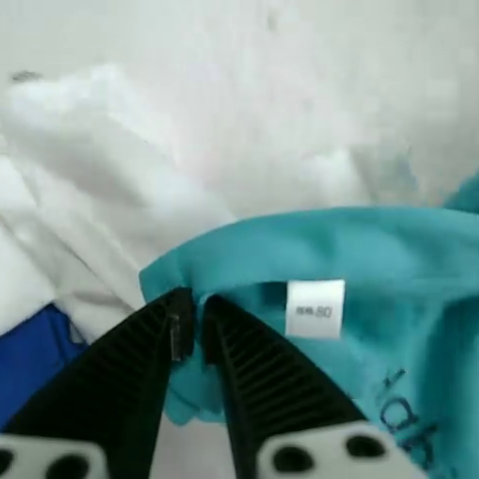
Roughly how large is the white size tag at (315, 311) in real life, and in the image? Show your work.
True size: about 1.7 cm
Opposite edges: (315, 280), (315, 337)
Size in the image = 337 - 280 = 57 px
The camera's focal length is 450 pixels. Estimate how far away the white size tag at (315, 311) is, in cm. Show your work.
Distance from the camera = focal length * true size / size in the image = 450 * 1.7 / 57 = 13.4 cm
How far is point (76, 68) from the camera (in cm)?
24.6
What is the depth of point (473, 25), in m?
0.171
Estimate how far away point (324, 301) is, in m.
0.131
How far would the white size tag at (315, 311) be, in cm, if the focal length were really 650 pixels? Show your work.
Distance from the camera = focal length * true size / size in the image = 650 * 1.7 / 57 = 19.4 cm
